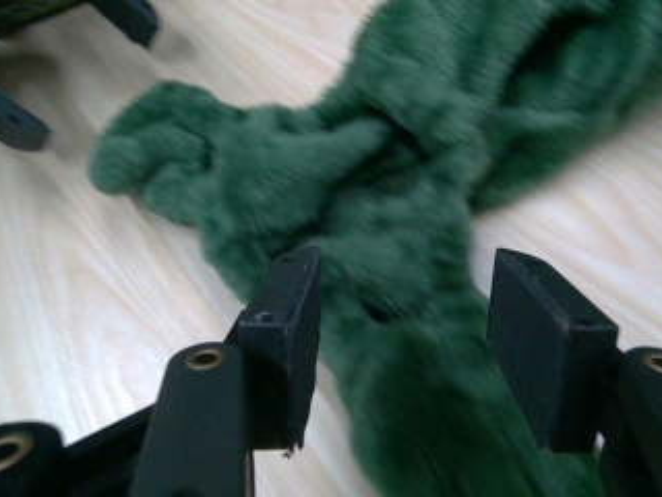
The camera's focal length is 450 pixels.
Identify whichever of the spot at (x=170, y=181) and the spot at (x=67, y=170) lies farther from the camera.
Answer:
spot at (x=67, y=170)
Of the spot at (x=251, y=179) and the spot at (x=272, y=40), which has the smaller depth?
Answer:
spot at (x=251, y=179)
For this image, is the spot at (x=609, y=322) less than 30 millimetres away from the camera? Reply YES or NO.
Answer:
NO
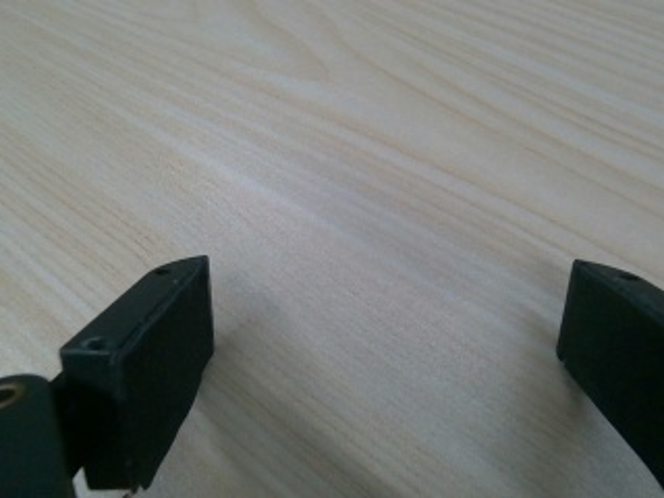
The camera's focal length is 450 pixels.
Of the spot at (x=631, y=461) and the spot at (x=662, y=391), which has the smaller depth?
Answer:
spot at (x=662, y=391)
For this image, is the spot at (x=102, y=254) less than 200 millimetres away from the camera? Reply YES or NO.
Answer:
YES
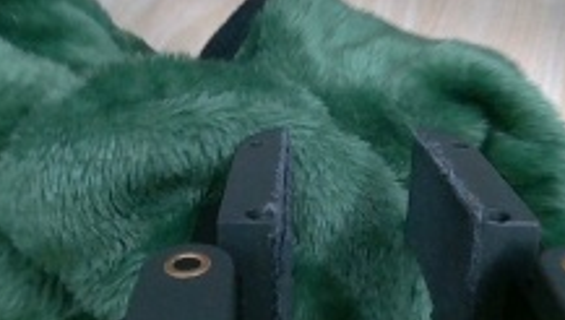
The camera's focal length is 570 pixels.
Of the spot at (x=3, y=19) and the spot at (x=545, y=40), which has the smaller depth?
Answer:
spot at (x=3, y=19)
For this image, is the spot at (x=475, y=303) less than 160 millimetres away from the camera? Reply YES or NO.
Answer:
YES
